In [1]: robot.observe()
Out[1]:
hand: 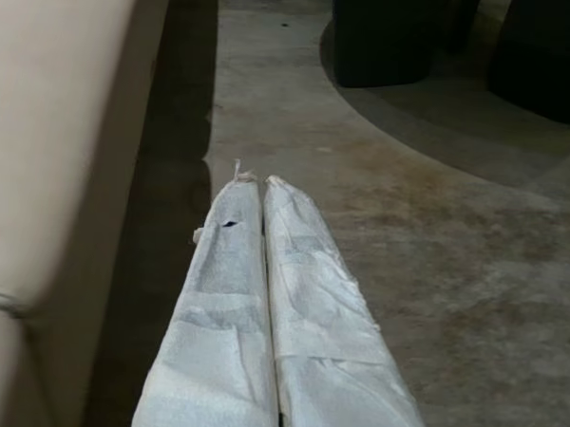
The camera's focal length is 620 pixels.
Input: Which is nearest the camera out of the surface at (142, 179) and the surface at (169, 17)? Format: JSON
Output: {"estimate": "surface at (142, 179)"}
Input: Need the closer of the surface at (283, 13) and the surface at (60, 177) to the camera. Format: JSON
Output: {"estimate": "surface at (60, 177)"}
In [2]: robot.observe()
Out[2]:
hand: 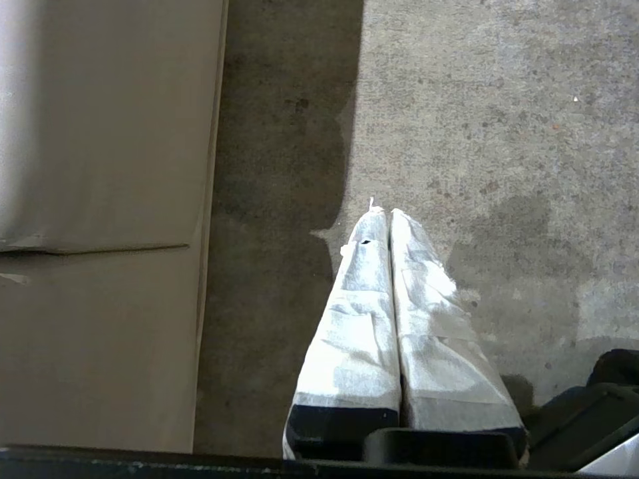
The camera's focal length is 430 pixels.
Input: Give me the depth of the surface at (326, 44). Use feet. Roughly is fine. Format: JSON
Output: {"estimate_ft": 2}
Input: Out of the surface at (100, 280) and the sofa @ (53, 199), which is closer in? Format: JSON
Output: {"estimate": "sofa @ (53, 199)"}
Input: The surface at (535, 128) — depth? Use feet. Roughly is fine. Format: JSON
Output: {"estimate_ft": 2}
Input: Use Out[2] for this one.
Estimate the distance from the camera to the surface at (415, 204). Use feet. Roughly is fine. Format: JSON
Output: {"estimate_ft": 2}
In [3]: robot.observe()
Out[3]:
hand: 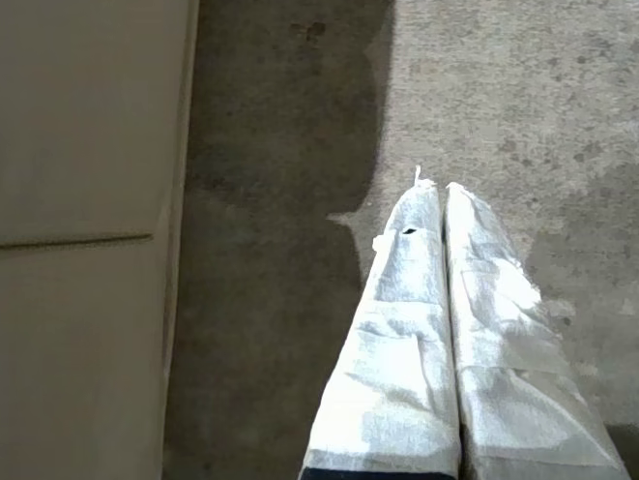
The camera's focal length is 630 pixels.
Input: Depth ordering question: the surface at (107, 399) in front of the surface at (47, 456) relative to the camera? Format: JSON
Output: {"estimate": false}
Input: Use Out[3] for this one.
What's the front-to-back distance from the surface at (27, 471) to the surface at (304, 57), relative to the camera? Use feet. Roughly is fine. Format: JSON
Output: {"estimate_ft": 1}
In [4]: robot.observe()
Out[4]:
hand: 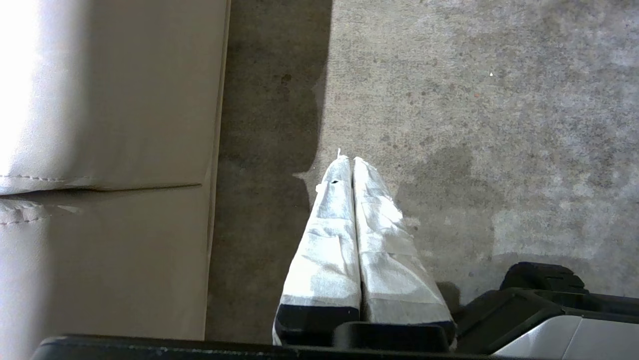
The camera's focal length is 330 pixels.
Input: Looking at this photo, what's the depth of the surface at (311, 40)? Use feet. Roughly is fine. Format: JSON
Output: {"estimate_ft": 2}
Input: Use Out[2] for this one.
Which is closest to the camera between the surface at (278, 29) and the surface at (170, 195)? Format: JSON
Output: {"estimate": "surface at (170, 195)"}
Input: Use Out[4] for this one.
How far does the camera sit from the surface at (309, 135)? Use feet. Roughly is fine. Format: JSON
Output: {"estimate_ft": 2}
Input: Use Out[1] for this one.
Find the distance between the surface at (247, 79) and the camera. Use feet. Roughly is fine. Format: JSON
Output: {"estimate_ft": 5}
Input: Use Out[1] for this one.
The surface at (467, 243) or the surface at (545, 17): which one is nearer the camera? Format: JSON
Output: {"estimate": "surface at (467, 243)"}
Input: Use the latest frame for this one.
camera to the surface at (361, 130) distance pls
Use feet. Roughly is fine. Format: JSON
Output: {"estimate_ft": 2}
